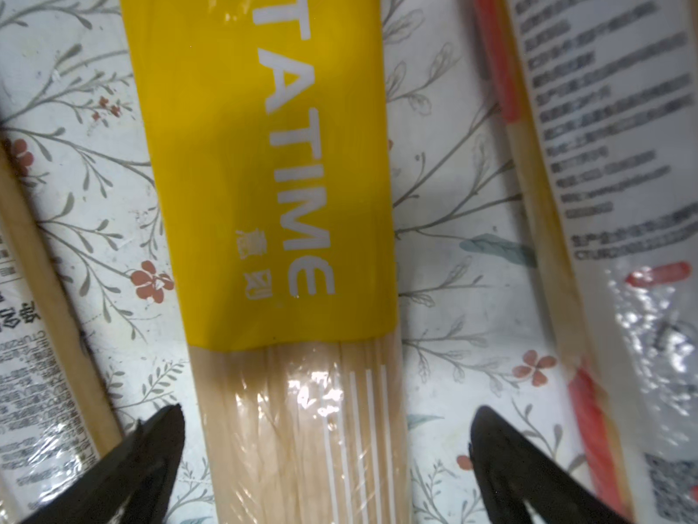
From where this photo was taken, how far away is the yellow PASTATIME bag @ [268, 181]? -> About 86 millimetres.
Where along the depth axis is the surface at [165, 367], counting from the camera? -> About 132 millimetres.
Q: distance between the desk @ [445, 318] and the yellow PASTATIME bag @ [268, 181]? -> About 84 millimetres.
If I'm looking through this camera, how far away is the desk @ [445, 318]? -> About 121 millimetres.
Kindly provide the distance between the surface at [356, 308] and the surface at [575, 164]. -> About 71 millimetres.
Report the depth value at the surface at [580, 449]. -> About 130 millimetres.
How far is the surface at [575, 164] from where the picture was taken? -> About 84 millimetres.
